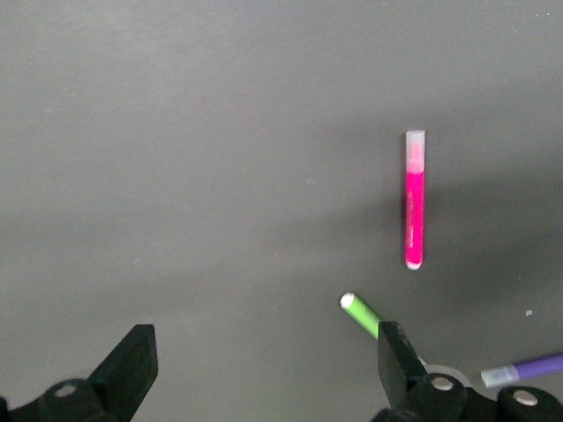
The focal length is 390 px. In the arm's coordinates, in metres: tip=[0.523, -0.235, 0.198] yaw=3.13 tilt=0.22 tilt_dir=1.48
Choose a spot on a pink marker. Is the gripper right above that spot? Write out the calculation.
Pink marker: at (415, 138)
Spot straight below the gripper: (285, 200)
Error right in the image: about 0.114 m
Error up in the image: about 0.057 m
Image right, in the arm's axes = (cos(yaw), sin(yaw)) = (cos(3.13), sin(3.13)) = (-1.000, 0.012)
Image up, in the arm's axes = (-sin(yaw), cos(yaw)) = (-0.012, -1.000)
Move = error right * image right + error up * image up = 0.114 * (-1.000, 0.012) + 0.057 * (-0.012, -1.000) = (-0.115, -0.056) m
New position = tip + move = (0.523, -0.235) + (-0.115, -0.056) = (0.408, -0.291) m
Distance to move = sqrt((-0.115)^2 + (-0.056)^2) = 0.128 m
Lined up (within 0.02 m)? 0.128 >= 0.02, so no
